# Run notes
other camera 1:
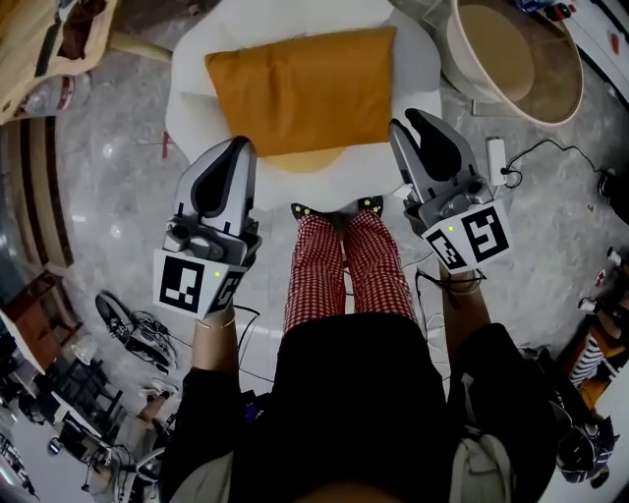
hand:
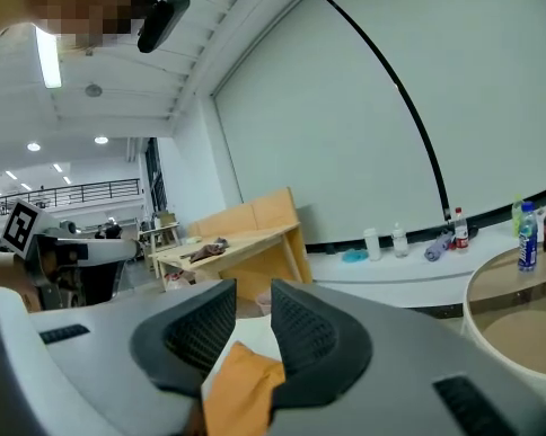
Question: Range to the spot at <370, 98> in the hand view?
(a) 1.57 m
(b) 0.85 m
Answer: (b)

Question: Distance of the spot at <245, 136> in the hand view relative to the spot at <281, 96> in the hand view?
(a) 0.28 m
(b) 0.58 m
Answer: (b)

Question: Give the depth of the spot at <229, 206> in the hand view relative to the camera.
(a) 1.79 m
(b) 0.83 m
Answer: (a)

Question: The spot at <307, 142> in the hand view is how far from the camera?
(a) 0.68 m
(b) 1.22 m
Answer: (b)

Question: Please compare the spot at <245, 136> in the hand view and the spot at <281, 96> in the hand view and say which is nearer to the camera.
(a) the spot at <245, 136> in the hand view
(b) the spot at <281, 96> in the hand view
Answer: (b)

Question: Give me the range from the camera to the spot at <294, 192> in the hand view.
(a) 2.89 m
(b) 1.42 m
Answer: (b)

